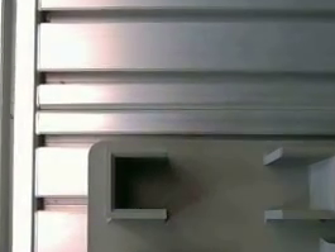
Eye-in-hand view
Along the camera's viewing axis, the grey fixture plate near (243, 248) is 11.8in out.
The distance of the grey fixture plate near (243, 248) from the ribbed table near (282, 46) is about 5.1in.
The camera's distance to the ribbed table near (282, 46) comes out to 12.9in.
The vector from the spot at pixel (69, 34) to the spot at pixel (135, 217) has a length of 5.1in.
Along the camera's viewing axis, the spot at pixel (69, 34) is 12.8in out.
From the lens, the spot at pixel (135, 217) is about 10.4in away.
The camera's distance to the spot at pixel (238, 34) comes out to 13.0in.
